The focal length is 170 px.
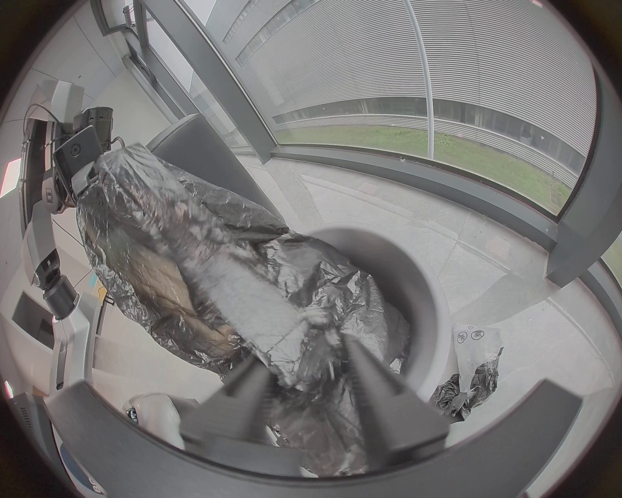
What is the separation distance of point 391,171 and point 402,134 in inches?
5.06

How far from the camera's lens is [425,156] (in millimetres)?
433

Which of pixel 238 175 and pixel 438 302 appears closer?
pixel 438 302

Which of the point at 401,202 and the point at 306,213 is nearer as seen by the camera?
the point at 401,202

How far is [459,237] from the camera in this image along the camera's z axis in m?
0.34

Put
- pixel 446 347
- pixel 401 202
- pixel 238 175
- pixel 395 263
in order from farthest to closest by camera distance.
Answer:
pixel 401 202 > pixel 238 175 > pixel 395 263 > pixel 446 347

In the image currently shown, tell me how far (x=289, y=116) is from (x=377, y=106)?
511 millimetres

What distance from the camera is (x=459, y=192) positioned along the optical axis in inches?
13.73

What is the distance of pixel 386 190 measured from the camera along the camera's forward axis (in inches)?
20.03

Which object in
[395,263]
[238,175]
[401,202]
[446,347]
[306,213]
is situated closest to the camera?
[446,347]

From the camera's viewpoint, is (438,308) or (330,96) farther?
(330,96)

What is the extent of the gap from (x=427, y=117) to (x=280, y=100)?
68.0cm

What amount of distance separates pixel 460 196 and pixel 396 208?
19.0 cm

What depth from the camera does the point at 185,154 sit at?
0.765 feet

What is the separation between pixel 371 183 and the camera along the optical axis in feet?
1.82

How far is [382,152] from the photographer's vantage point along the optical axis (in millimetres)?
538

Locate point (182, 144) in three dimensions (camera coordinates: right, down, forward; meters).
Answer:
(-0.230, -0.190, 0.225)

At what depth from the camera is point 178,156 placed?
222 mm

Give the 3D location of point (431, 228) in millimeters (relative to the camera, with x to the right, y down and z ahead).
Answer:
(316, -58, 384)

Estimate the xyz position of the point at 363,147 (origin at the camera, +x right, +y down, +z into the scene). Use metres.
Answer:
(0.210, -0.411, 0.595)

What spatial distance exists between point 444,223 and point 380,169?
0.918 feet

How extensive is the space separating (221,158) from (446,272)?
560 millimetres

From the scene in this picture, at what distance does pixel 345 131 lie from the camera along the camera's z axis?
587 millimetres
